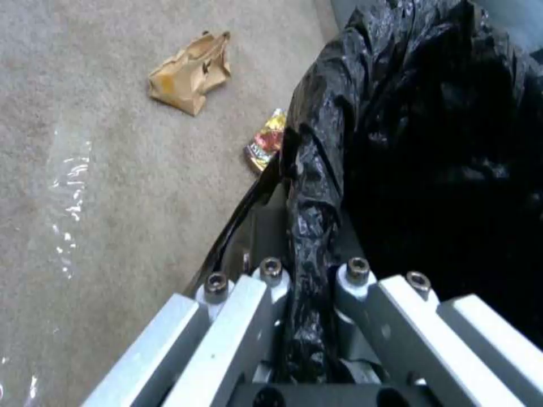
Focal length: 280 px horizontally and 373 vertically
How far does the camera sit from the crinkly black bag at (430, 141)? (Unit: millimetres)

183mm.

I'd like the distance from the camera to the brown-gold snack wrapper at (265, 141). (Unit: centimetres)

57.9cm.

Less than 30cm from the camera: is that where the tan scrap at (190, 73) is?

No.

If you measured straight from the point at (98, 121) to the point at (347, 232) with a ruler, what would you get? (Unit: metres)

0.426m.

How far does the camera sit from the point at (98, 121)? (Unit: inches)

16.0in.

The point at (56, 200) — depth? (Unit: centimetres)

33.7cm.

